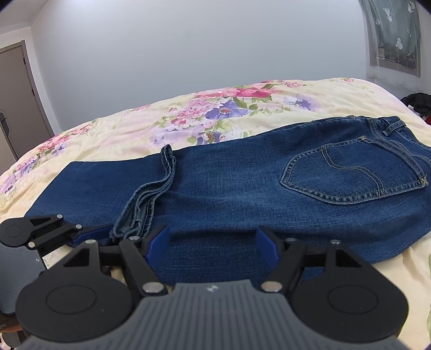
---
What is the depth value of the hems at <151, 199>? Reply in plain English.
240 millimeters or so.
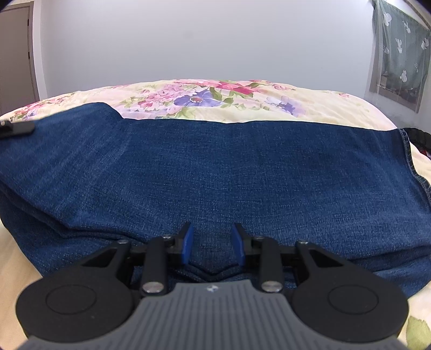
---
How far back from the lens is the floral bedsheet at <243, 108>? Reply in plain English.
Estimated at 364 millimeters.
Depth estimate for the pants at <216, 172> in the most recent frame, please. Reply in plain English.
174 millimeters or so.
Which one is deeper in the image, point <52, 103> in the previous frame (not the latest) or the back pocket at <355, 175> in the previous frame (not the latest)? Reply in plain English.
Farther: point <52, 103> in the previous frame (not the latest)
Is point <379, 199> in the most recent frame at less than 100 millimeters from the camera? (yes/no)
No
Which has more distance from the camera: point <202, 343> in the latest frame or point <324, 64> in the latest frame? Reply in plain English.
My answer is point <324, 64> in the latest frame.
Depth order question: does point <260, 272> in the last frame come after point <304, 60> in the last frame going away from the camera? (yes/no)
No
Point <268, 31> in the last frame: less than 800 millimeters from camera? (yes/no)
No
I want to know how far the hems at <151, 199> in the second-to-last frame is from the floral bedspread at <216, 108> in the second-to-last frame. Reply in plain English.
Best guess: 336 millimeters.
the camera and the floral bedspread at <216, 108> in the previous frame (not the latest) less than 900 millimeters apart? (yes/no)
Yes
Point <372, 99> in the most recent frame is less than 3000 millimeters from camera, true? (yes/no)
Yes
